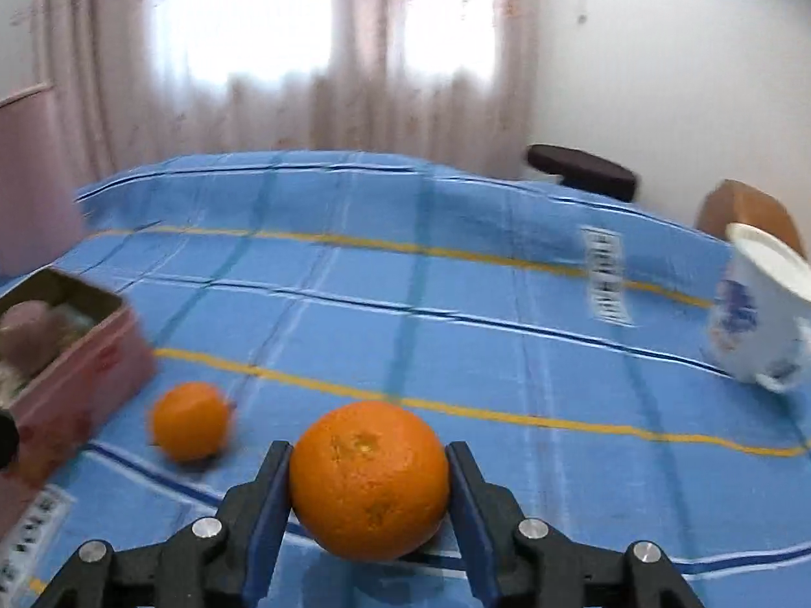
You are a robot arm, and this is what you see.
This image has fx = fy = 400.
What's the z-distance of the smaller orange from the camera? Around 15.9 centimetres.
Where in the image do you see a pink tin, and how far from the camera (in centimeters)? (96, 369), 17.5 centimetres
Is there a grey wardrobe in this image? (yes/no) no
Give the pixel coordinates of the blue cloth. (491, 317)
What's the big orange's width? About 4.4 centimetres.
